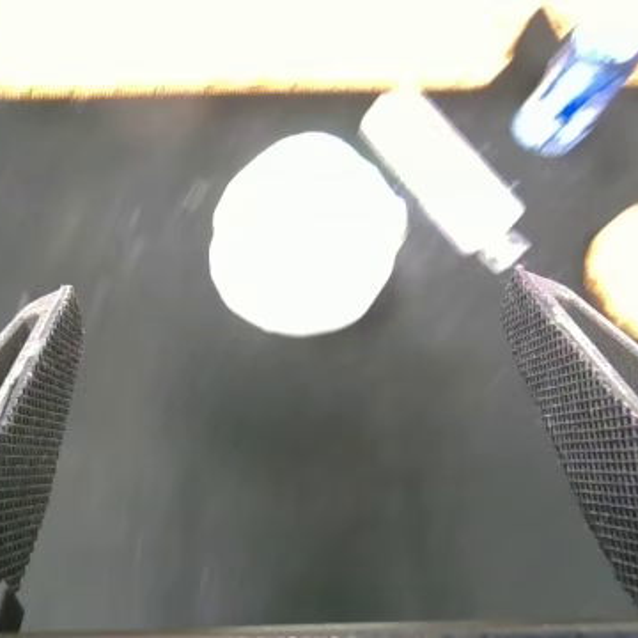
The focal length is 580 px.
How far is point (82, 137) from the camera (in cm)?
37.5
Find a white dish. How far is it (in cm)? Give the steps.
Location: (307, 231)
Endpoints: (248, 322), (360, 154)
Size in the image = √((360 − 248)² + (322 − 154)²) = 202 px
Actual size ≈ 11.8 cm
Distance from the camera = focal length × actual size / size in the image = 580 × 11.8 / 202 = 33.9 cm
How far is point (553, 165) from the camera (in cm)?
41.2
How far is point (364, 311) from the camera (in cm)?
33.3
